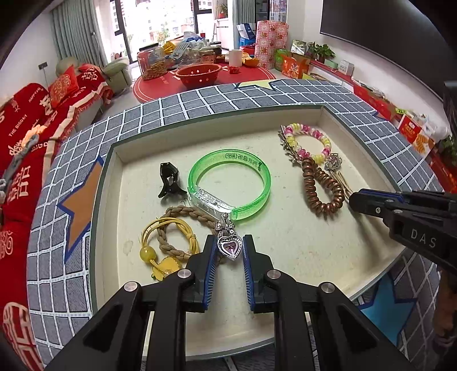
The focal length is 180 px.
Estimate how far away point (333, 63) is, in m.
1.357
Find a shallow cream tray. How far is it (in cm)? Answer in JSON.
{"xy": [348, 249], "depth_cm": 12.7}
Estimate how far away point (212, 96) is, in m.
0.296
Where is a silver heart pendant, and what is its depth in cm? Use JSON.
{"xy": [230, 245], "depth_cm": 12.3}
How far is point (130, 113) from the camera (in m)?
0.282
